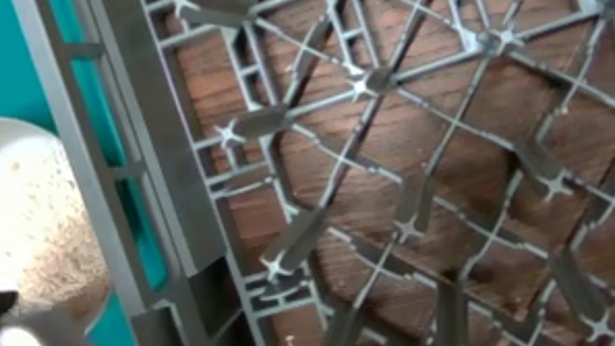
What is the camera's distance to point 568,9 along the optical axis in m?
0.30

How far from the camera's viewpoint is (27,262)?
14.18 inches

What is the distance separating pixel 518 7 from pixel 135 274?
0.20 m

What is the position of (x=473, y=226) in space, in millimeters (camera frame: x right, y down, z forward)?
(78, 25, 316)

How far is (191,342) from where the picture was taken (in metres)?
0.28

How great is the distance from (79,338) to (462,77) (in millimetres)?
209

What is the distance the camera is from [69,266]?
0.35 meters

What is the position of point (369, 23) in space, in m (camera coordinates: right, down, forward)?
(0.029, -0.071, 0.316)

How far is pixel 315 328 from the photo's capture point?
34.7 centimetres

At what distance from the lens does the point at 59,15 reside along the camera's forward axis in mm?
320

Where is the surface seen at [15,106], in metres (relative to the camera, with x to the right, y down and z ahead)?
(-0.158, -0.036, 0.363)

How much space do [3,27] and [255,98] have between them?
14.7 centimetres

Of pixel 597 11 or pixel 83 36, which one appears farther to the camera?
pixel 83 36

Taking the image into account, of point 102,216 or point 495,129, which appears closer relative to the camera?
point 102,216

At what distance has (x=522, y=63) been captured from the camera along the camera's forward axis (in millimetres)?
301

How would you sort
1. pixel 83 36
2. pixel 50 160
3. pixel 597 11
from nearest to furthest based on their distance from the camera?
pixel 597 11, pixel 83 36, pixel 50 160

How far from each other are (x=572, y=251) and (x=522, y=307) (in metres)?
0.04

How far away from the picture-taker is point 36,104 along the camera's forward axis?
361 mm

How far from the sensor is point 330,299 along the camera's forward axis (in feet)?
1.11

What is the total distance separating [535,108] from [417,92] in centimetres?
5.4

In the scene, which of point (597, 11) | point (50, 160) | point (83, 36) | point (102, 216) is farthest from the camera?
point (50, 160)

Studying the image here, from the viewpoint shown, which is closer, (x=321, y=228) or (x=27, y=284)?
(x=321, y=228)

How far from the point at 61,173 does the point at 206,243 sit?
9.6cm
